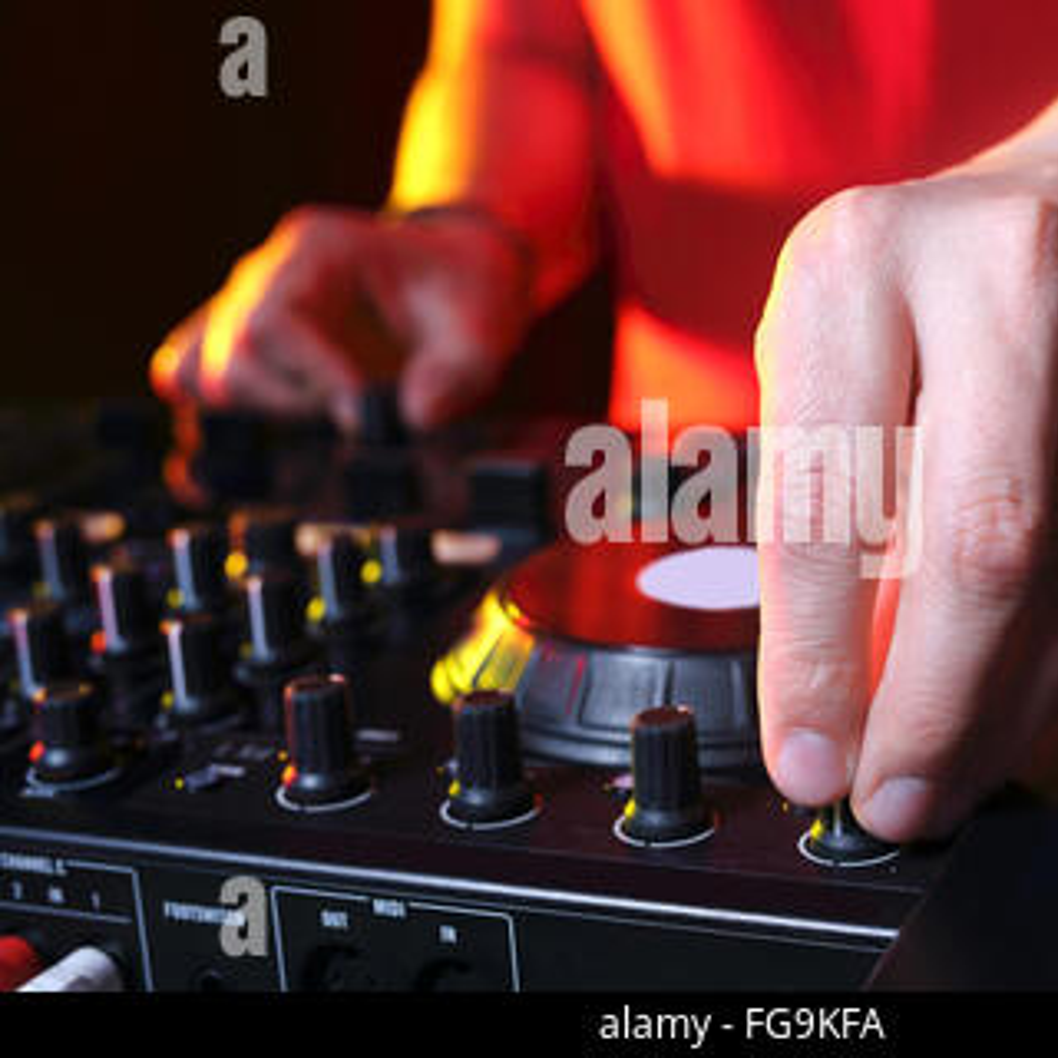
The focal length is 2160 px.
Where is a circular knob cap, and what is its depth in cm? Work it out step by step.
Pixel: (666, 778)
Endpoints: (666, 705), (666, 841)
Size in pixels = 841 − 705 = 136 px
True size ≈ 2.2 cm
Depth = focal length × true size ÷ size in pixels = 2160 × 2.2 ÷ 136 = 34.9 cm
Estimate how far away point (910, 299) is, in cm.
32.9
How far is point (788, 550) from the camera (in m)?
0.331
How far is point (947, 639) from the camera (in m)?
0.332
